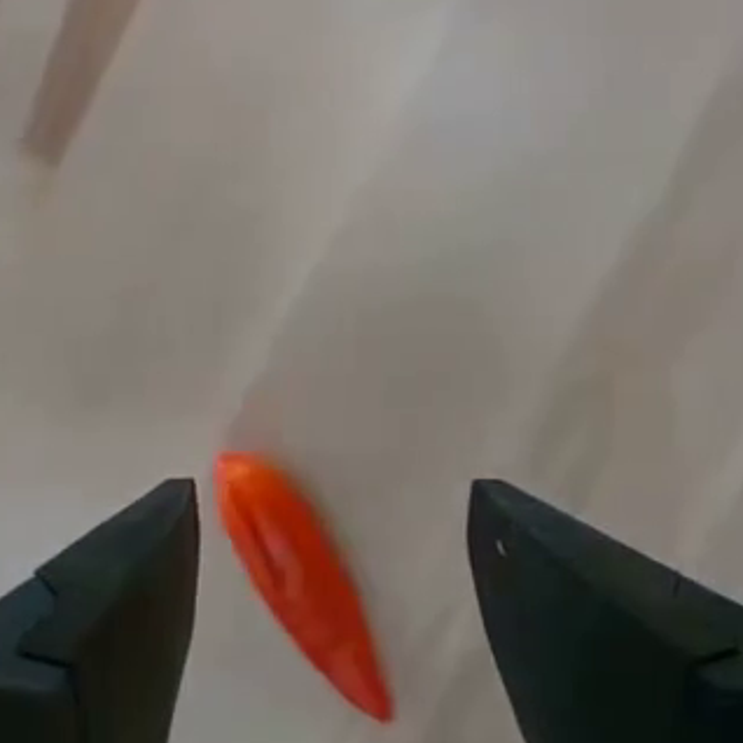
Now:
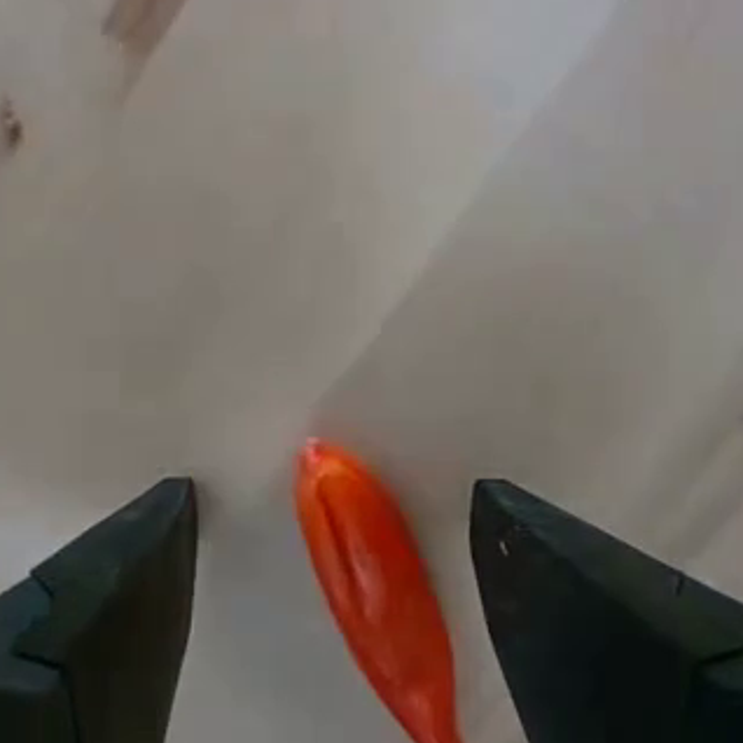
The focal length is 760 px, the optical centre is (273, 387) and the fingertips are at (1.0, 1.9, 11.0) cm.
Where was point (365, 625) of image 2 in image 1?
[288, 600]
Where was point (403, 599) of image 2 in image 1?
[318, 577]
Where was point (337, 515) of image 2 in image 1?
[250, 510]
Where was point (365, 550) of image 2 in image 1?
[278, 537]
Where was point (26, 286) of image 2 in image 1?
out of view
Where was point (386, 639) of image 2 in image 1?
[309, 611]
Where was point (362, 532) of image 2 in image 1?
[273, 523]
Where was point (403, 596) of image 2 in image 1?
[318, 575]
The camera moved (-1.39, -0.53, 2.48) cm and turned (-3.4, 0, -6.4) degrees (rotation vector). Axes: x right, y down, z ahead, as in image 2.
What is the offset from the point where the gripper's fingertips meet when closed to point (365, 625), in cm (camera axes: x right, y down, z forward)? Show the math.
Same point in image 1: (288, 600)
Lens distortion: small
Without the rotation = (288, 600) rotated by (3.4, 0, 6.4) degrees = (267, 553)
Disparity in x = 267 - 365 = -98 px
Pixels from centre = 267 - 273 = -6 px
Depth = (focal length * move right - pixels from centre * move ahead) / disparity = (760 * (-1.39) - (-6) * 2.48) / (-98) = (-1056.4 - (-14.88)) / (-98) = -1041.52 / (-98) = 10.6 cm
Right of the camera = (x - centre x) * depth / focal length = (365 - 273) * 10.6 / 760 = 1.3 cm
Down from the camera = (y - centre y) * depth / focal length = (625 - 387) * 10.6 / 760 = 3.3 cm
From the fingertips = (right, down, depth) - fingertips = (1.3, 3.3, 10.6) - (1.0, 1.9, 11.0) = (0.3, 1.4, -0.4) cm
Would closing now pinch that exact spot? maybe
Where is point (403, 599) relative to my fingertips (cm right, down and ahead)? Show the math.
Same point in image 1: (318, 577)
Lens distortion: small
Without the rotation = (318, 577) rotated by (3.4, 0, 6.4) degrees = (299, 534)
Disparity in x = 299 - 403 = -104 px
Pixels from centre = 299 - 273 = 26 px
Depth = (focal length * move right - pixels from centre * move ahead) / disparity = (760 * (-1.39) - 26 * 2.48) / (-104) = (-1056.4 - 64.48) / (-104) = -1120.88 / (-104) = 10.8 cm
Right of the camera = (x - centre x) * depth / focal length = (403 - 273) * 10.8 / 760 = 1.8 cm
Down from the camera = (y - centre y) * depth / focal length = (599 - 387) * 10.8 / 760 = 3.0 cm
From the fingertips = (right, down, depth) - fingertips = (1.8, 3.0, 10.8) - (1.0, 1.9, 11.0) = (0.8, 1.1, -0.2) cm
Would closing now pinch that exact spot? maybe
